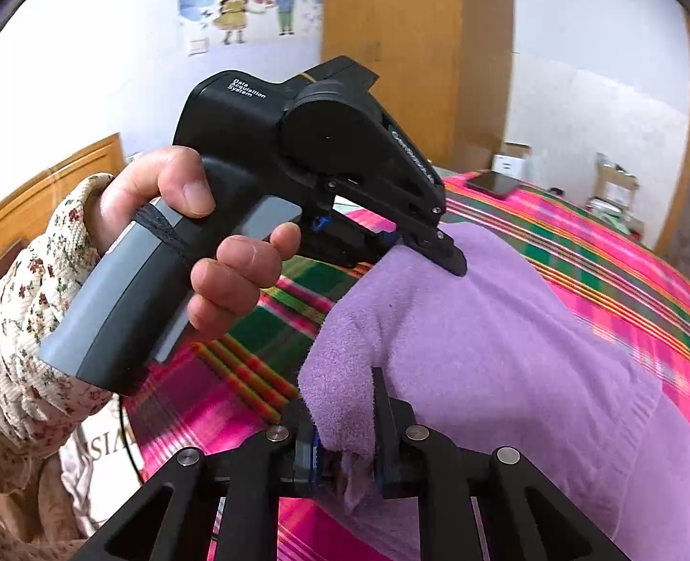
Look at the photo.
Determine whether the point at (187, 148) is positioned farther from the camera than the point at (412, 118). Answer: no
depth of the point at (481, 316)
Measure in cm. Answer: 16.0
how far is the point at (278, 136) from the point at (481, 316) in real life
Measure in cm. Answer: 14.3
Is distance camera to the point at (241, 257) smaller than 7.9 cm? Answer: no
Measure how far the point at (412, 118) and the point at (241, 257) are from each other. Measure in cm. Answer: 120.6
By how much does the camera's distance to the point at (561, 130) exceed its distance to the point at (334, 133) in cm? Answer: 90.2
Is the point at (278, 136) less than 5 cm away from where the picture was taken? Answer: no
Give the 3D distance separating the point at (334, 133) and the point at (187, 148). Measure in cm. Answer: 5.7
